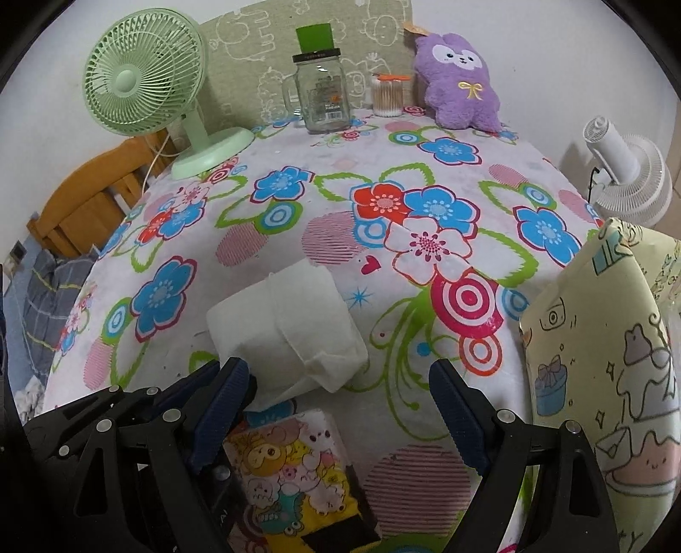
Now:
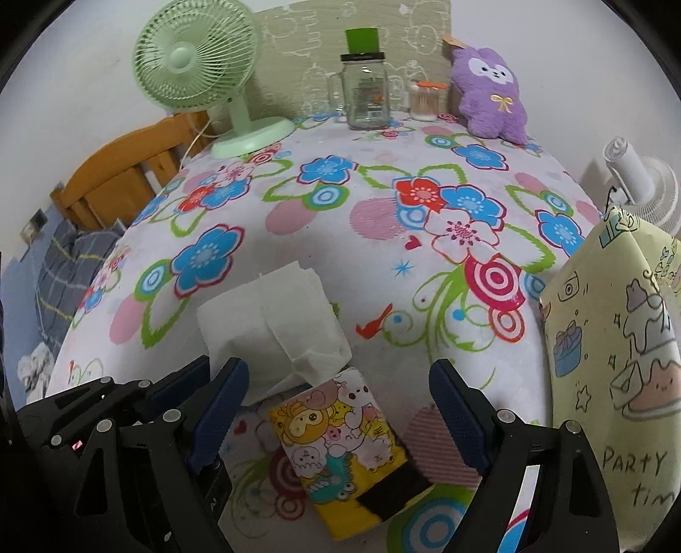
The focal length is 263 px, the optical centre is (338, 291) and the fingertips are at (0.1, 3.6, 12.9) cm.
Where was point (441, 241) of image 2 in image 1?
[404, 259]
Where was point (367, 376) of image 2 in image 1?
[330, 420]
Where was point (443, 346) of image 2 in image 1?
[406, 388]
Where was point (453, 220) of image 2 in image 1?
[418, 232]
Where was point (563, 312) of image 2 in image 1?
[546, 343]
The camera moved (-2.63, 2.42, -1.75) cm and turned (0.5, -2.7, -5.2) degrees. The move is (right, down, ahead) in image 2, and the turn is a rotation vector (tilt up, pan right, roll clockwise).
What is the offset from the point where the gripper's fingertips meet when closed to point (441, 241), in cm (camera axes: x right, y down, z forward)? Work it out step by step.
Match in image 1: (404, 259)
Lens distortion: too large to triangulate
Depth by eye ≈ 20.2 cm
Right of the camera ≈ 8.5 cm
Down from the camera ≈ -4.1 cm
From the fingertips = (right, down, depth) - fingertips = (8.5, -4.1, 20.2) - (0.1, 3.6, 12.9) = (8.4, -7.7, 7.3) cm
Would the fingertips close on that exact spot? no
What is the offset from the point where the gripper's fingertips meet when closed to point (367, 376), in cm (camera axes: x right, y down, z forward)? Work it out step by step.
Match in image 1: (330, 420)
Lens distortion: too large to triangulate
Depth by eye ≈ 14.6 cm
Right of the camera ≈ 1.7 cm
Down from the camera ≈ 4.9 cm
From the fingertips = (right, down, depth) - fingertips = (1.7, 4.9, 14.6) - (0.1, 3.6, 12.9) = (1.6, 1.3, 1.7) cm
Would the fingertips close on that exact spot? maybe
